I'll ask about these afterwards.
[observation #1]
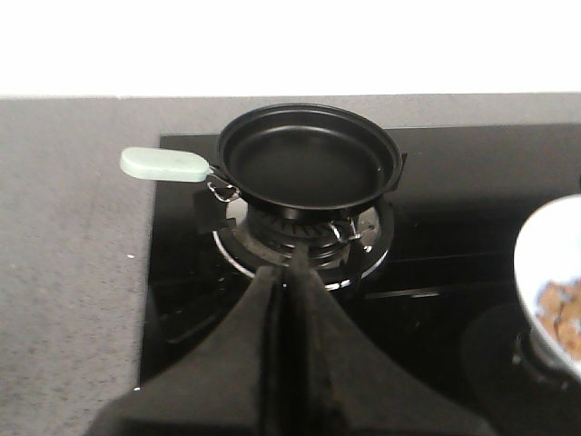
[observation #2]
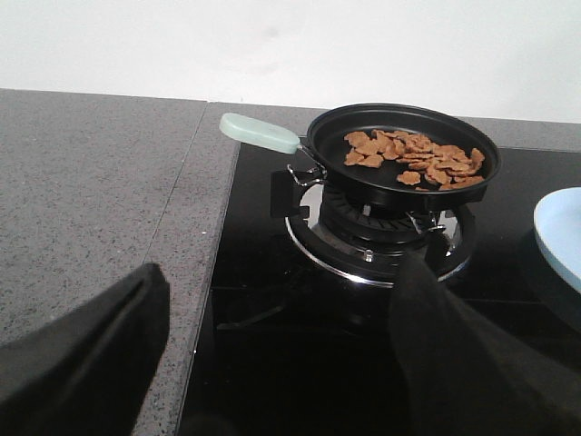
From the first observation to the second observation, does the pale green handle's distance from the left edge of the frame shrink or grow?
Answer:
grow
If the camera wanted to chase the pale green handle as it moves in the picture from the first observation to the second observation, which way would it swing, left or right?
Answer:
right
